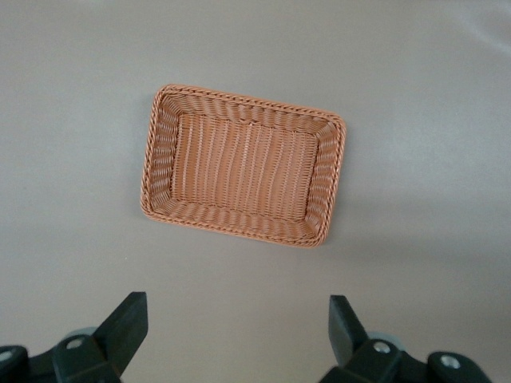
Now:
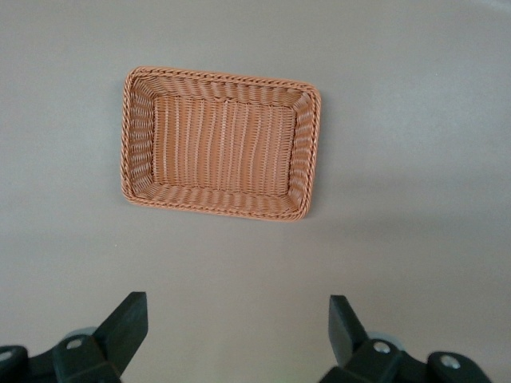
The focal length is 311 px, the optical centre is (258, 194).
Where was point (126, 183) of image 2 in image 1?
[145, 197]
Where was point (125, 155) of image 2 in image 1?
[147, 170]
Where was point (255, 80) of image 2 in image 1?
[283, 107]
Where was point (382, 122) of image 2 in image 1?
[402, 155]
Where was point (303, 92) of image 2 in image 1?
[328, 121]
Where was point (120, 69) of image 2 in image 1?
[148, 84]
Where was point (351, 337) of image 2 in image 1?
on the gripper
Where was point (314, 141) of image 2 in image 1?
[336, 170]
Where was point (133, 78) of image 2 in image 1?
[163, 95]
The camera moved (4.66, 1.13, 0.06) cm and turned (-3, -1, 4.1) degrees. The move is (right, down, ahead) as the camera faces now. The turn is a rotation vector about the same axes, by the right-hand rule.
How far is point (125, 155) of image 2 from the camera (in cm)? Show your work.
Match in image 1: (147, 170)
Lens distortion: small
With the camera's turn undone = (147, 170) rotated by (3, 1, -4.1) degrees = (151, 162)
Shift in x = 151 - 125 = 26 px
Pixels from centre = 151 - 258 = -107 px
Depth = (focal length * move right - pixels from centre * move ahead) / shift = (311 * 4.66 - (-107) * 0.06) / 26 = (1449.26 - (-6.42)) / 26 = 1455.68 / 26 = 56.0 cm
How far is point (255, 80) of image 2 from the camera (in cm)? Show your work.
Match in image 1: (283, 107)
Lens distortion: small
With the camera's turn undone = (283, 107) rotated by (3, 1, -4.1) degrees = (282, 87)
Shift in x = 282 - 255 = 27 px
Pixels from centre = 282 - 258 = 24 px
Depth = (focal length * move right - pixels from centre * move ahead) / shift = (311 * 4.66 - 24 * 0.06) / 27 = (1449.26 - 1.44) / 27 = 1447.82 / 27 = 53.6 cm
